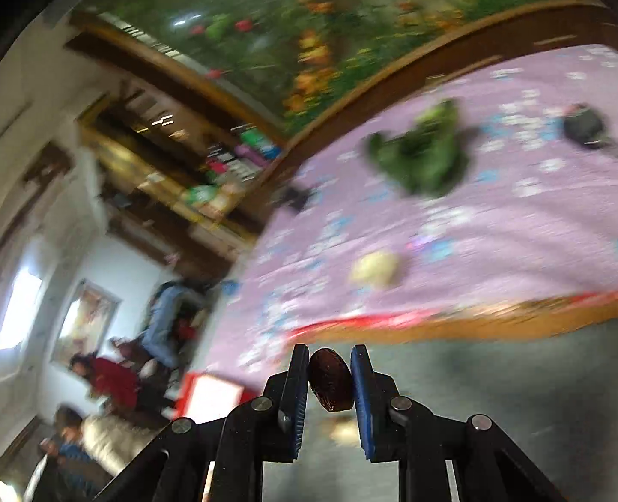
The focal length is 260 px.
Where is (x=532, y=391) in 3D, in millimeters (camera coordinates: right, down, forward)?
(138, 81, 100)

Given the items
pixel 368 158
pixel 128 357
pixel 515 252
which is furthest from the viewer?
pixel 128 357

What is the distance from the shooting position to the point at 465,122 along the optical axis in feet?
1.012

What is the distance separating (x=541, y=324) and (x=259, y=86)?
159.1 centimetres

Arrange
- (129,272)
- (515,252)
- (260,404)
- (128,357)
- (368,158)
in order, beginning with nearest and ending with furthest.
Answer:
1. (260,404)
2. (515,252)
3. (368,158)
4. (128,357)
5. (129,272)

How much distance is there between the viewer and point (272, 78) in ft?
3.968

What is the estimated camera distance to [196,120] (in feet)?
4.811

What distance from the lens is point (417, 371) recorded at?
178 mm

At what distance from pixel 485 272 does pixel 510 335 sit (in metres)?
0.062

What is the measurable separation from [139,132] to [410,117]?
2.415 meters

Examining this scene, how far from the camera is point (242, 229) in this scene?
2.352 meters

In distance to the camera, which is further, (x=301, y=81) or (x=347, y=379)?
(x=301, y=81)

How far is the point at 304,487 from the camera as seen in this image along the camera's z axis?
0.178 metres

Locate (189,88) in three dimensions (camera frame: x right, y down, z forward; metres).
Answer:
(-0.812, -1.131, 1.412)

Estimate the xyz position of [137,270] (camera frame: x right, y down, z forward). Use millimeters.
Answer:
(-3369, 256, 4396)

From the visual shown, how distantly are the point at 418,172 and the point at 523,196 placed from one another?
0.132 meters

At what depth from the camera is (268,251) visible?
624mm

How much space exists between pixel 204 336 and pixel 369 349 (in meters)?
3.599

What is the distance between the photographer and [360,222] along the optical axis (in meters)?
0.378

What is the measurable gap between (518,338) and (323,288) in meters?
0.257

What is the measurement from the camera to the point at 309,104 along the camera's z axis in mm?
1271

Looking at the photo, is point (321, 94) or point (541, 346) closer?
point (541, 346)

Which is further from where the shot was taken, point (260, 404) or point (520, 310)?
point (520, 310)
